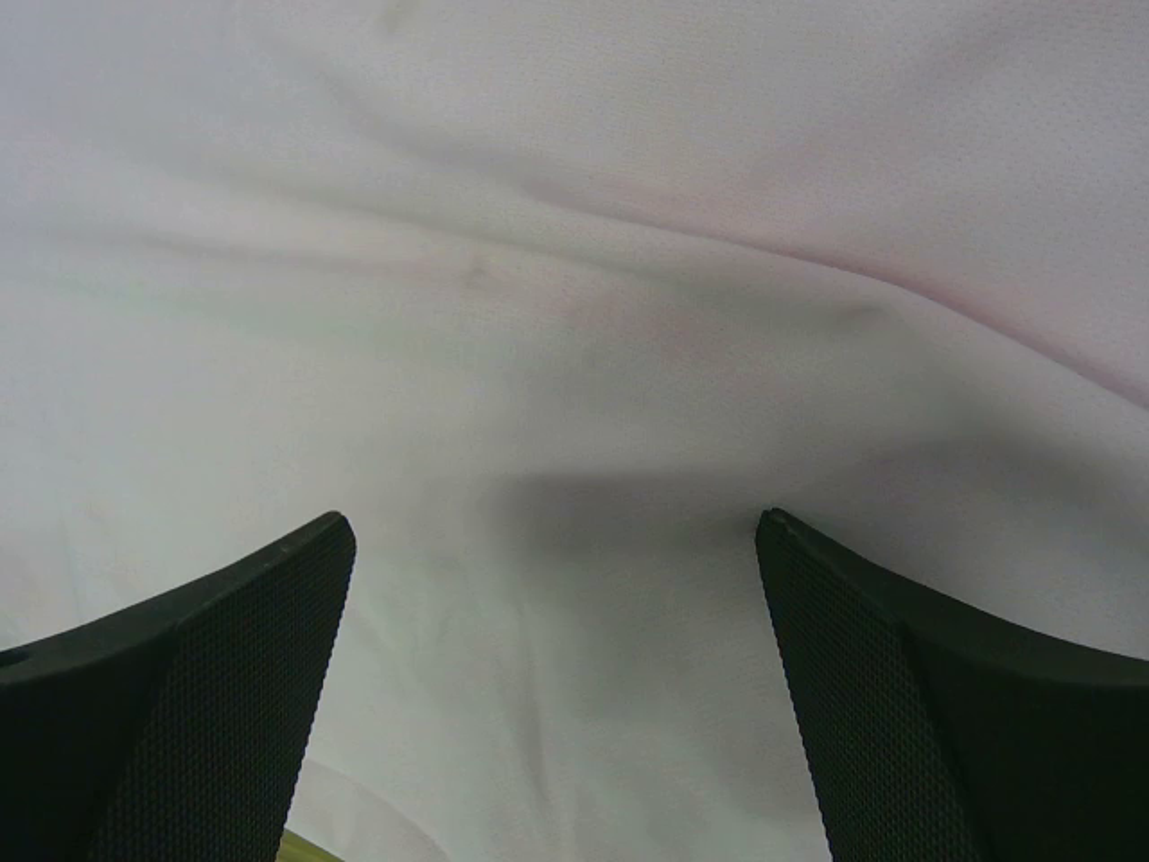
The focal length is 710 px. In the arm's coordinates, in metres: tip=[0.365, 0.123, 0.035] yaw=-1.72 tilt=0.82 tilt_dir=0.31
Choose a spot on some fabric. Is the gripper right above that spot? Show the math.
Fabric: pixel (548, 288)
Where the gripper would land: (591, 504)
Gap right in the picture: about -0.009 m
Gap up in the picture: about 0.050 m
Picture right, in the arm's axes = (cos(yaw), sin(yaw)) = (cos(-1.72), sin(-1.72)) = (-0.149, -0.989)
Picture up, in the arm's axes = (-sin(yaw), cos(yaw)) = (0.989, -0.149)
Move = gap right * picture right + gap up * picture up = -0.009 * (-0.149, -0.989) + 0.050 * (0.989, -0.149) = (0.051, 0.001) m
Target = tip + move = (0.365, 0.123) + (0.051, 0.001) = (0.416, 0.124) m
Length of the move = sqrt(0.051^2 + 0.001^2) = 0.051 m
Lined up (within 0.02 m)? 0.051 >= 0.02, so no
